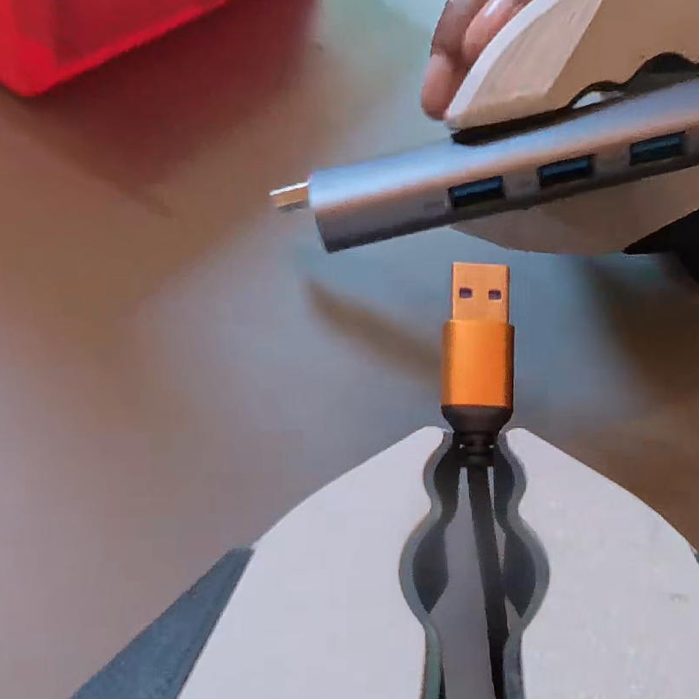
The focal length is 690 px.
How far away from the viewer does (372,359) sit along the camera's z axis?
23.7 cm

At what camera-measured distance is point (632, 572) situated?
82 mm

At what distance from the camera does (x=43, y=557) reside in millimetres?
172

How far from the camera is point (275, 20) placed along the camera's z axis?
331 mm

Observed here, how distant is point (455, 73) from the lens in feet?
0.680
